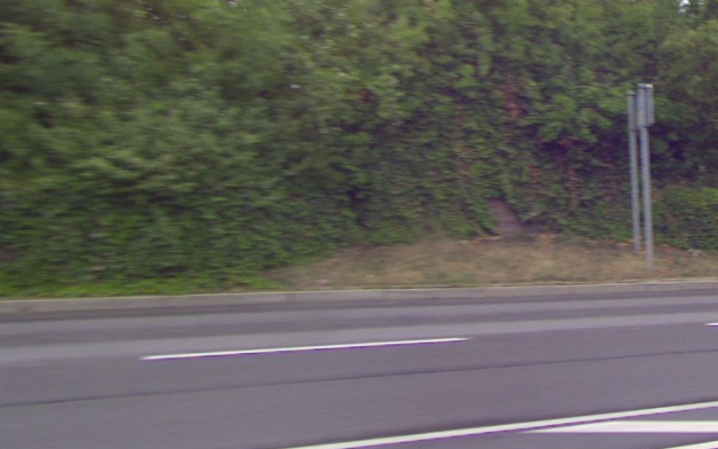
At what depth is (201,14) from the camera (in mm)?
13862

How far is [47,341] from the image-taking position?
881 cm

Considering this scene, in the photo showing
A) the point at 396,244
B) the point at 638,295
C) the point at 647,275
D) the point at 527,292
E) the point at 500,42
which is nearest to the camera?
the point at 638,295

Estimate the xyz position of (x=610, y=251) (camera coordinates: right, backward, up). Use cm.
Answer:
(425, -1448, -47)

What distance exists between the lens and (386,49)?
49.6ft

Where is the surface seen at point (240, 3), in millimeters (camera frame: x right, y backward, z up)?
(-1728, -13930, 3222)

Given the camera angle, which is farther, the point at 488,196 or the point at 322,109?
the point at 488,196

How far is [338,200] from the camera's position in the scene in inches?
570

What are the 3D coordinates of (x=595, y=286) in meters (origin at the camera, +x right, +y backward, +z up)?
(3.50, -12.72, -0.90)

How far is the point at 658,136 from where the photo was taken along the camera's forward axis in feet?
52.9

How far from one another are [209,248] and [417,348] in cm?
465

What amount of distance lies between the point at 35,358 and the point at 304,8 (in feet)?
27.9

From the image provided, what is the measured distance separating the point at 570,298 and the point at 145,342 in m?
5.51

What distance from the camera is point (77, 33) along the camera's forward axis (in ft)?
42.8

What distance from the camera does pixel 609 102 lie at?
50.1 ft

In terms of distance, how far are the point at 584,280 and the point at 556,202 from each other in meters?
2.75

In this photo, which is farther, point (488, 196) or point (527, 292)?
point (488, 196)

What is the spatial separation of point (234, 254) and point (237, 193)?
0.79 m

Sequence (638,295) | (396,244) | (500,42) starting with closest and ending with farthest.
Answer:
1. (638,295)
2. (396,244)
3. (500,42)

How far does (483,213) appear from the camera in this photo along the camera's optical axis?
48.9 ft

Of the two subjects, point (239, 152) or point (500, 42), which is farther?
point (500, 42)

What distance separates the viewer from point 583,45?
1577cm

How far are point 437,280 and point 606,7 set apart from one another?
7574 mm
